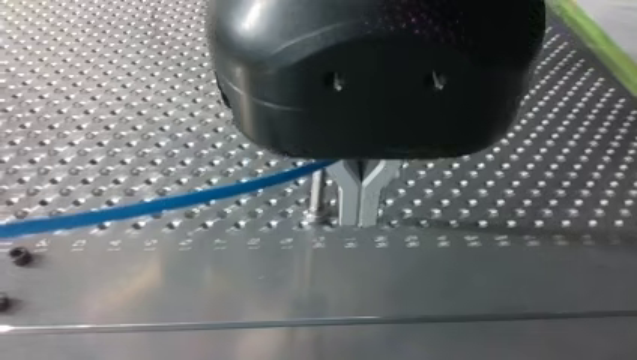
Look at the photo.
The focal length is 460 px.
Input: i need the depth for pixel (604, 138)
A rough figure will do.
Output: 39 centimetres
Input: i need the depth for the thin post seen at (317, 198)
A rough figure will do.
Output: 29 centimetres
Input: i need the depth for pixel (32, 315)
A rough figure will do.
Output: 23 centimetres
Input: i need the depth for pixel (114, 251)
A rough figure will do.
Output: 26 centimetres
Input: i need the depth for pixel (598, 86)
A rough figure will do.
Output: 46 centimetres
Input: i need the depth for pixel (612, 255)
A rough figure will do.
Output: 29 centimetres
